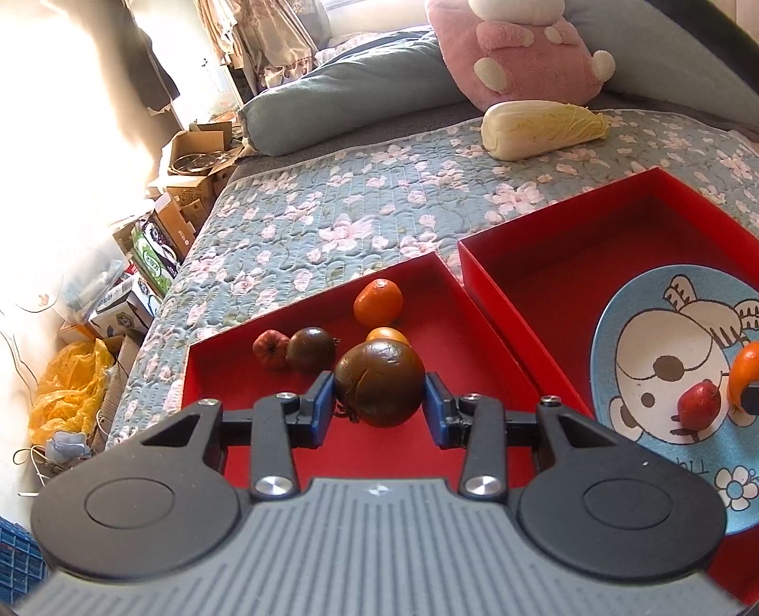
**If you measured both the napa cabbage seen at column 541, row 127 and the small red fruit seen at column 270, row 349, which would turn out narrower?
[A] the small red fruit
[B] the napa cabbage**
A

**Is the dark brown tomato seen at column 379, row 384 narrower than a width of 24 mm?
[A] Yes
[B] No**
B

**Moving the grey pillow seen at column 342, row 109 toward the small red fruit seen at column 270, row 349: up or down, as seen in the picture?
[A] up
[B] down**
B

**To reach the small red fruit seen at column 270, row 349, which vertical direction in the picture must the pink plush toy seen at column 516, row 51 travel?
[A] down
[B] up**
A

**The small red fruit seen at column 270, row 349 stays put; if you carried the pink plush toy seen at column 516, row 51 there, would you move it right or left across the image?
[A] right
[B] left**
B

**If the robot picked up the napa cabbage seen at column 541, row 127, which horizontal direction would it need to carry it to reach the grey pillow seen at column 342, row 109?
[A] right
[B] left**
B

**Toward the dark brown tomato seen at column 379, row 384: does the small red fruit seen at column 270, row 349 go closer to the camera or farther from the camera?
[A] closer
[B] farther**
A

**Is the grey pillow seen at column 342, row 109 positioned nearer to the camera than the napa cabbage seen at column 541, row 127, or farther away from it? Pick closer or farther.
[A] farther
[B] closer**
A

